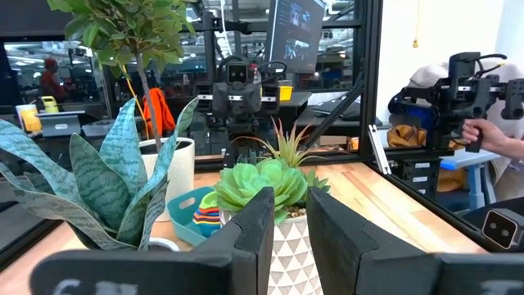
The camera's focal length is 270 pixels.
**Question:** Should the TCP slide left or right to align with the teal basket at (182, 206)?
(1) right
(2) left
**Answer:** 2

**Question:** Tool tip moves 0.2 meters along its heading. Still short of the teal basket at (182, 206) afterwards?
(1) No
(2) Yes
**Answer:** 2

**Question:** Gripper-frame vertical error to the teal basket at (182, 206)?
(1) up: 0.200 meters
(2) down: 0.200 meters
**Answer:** 2

